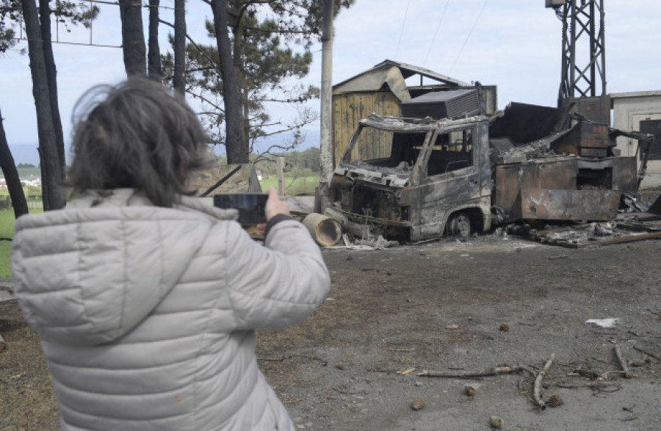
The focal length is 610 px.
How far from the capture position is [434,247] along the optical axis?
9.91m

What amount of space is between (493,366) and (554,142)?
359 inches

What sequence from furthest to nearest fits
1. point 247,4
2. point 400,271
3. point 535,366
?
point 247,4
point 400,271
point 535,366

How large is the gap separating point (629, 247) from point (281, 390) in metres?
6.88

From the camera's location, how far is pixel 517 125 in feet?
42.7

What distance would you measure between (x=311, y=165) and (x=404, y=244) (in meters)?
26.0

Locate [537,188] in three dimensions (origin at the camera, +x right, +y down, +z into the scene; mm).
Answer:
(3836, -504, 11281)

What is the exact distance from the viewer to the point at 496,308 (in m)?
6.04

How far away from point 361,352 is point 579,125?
368 inches

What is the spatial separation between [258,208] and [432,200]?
8151 millimetres

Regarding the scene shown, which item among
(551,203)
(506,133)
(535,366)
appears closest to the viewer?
(535,366)

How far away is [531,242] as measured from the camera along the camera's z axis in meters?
10.1

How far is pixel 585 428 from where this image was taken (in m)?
3.45

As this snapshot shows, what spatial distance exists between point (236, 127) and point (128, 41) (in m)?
6.54

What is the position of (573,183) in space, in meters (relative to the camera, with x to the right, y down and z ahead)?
(4.65, -0.62, 11.65)

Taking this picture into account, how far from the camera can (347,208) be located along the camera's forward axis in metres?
10.5

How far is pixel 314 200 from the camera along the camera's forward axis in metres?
12.6

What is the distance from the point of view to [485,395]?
156 inches

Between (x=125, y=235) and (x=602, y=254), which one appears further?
(x=602, y=254)

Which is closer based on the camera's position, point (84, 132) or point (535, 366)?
point (84, 132)

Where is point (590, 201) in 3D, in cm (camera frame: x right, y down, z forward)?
(472, -25, 1105)

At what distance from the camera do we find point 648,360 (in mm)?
4477

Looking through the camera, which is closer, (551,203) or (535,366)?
(535,366)
